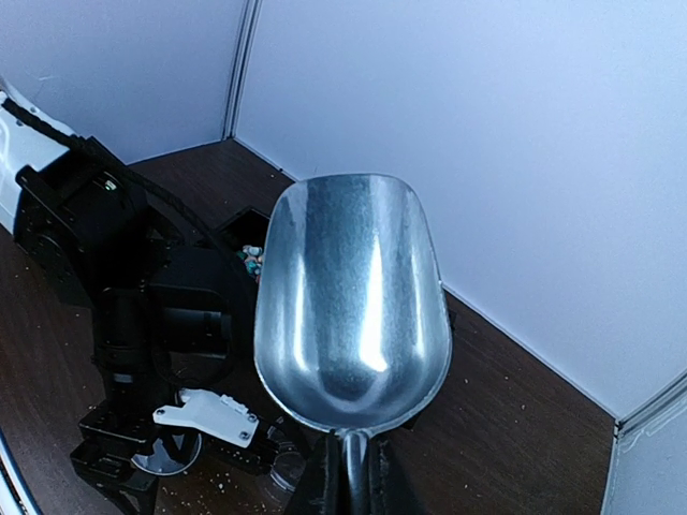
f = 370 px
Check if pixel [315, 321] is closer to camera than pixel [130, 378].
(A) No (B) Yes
B

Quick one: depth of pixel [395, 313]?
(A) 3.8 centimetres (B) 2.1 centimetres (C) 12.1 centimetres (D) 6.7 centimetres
C

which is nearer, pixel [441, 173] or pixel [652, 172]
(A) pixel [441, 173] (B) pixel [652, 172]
B

